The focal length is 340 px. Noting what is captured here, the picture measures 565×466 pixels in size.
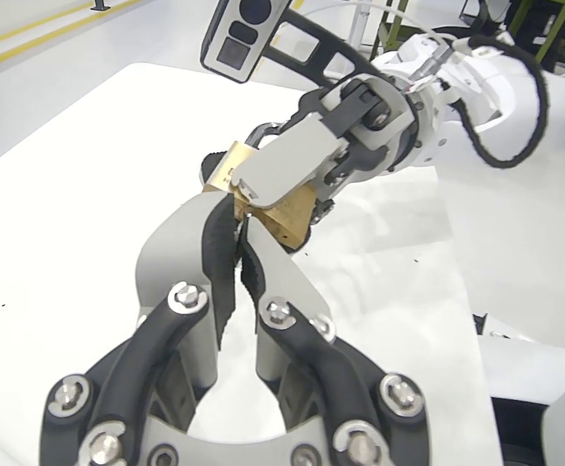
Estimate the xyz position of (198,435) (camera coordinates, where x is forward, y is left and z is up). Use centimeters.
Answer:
(23.6, 6.0, -14.6)

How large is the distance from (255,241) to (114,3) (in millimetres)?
3867

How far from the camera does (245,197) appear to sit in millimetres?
129

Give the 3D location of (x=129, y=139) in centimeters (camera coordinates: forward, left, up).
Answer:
(47.0, 22.6, 13.9)

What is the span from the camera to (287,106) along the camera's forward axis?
605mm

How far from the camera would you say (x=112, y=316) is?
0.284 meters

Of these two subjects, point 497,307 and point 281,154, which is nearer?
point 281,154

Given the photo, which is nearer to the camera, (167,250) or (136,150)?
(167,250)

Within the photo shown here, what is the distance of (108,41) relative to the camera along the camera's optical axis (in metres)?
2.313

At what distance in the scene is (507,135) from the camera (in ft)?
0.976

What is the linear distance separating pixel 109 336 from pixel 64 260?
10.2cm

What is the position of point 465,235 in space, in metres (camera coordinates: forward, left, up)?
(1.446, -0.749, -0.010)

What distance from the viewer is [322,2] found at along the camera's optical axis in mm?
3752

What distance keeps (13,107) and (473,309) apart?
227.1cm

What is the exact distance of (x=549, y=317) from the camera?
1.233m

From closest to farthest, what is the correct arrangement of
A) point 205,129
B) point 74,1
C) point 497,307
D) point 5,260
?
point 5,260 < point 205,129 < point 497,307 < point 74,1

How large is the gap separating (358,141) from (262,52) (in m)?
0.096

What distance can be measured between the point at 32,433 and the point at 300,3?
436.7cm

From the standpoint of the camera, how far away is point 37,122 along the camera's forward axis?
59.45 inches

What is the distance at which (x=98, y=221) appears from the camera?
0.356 metres

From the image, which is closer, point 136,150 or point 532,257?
point 136,150

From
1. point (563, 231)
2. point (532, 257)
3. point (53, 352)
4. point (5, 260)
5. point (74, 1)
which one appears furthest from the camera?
point (74, 1)

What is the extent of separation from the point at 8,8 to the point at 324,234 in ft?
9.474
